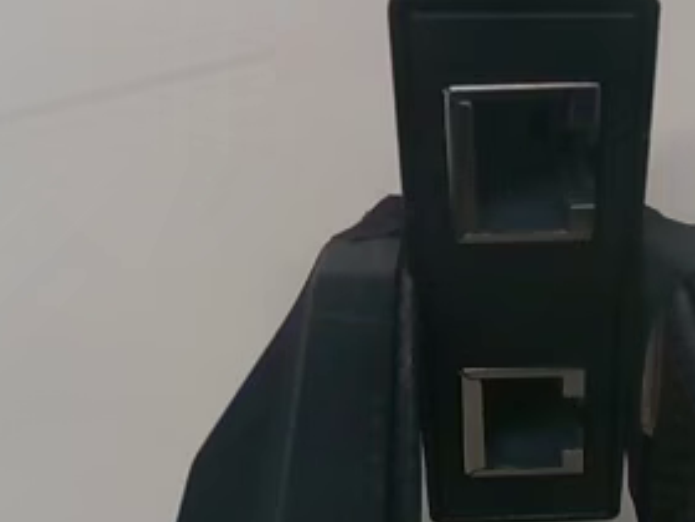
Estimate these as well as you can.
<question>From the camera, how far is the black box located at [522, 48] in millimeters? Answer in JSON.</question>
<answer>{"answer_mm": 72}</answer>
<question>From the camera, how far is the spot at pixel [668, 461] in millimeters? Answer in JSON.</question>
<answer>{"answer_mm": 75}</answer>
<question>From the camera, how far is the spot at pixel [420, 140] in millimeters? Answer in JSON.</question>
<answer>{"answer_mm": 76}</answer>
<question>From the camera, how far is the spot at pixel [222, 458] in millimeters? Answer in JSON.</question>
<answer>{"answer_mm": 68}</answer>
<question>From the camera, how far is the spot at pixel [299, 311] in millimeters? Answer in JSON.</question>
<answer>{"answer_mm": 75}</answer>
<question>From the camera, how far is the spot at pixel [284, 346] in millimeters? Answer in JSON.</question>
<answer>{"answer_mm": 72}</answer>
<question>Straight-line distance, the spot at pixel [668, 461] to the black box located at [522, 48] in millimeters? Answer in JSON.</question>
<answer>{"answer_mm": 33}</answer>
